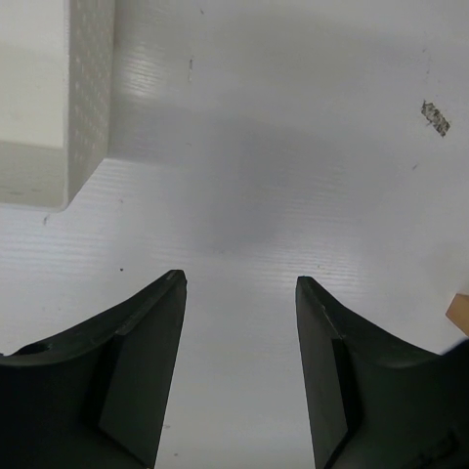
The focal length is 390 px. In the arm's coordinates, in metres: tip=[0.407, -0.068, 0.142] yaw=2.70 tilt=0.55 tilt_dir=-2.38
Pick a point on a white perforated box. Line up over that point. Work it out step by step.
White perforated box: pixel (26, 87)
Going straight down, the gripper lands at: (207, 196)
Offset right in the image ≈ -0.102 m
Offset up in the image ≈ 0.070 m
Image right, in the arm's axes = (cos(yaw), sin(yaw)) = (cos(2.70), sin(2.70)) = (-0.904, 0.427)
Image up, in the arm's axes = (-sin(yaw), cos(yaw)) = (-0.427, -0.904)
Move = offset right · image right + offset up · image up = -0.102 · (-0.904, 0.427) + 0.070 · (-0.427, -0.904) = (0.062, -0.107) m
Target = tip + move = (0.407, -0.068) + (0.062, -0.107) = (0.469, -0.175) m
Length of the move = √(0.062² + (-0.107)²) = 0.124 m
Lined up already (within 0.02 m)? 0.124 ≥ 0.02, so no
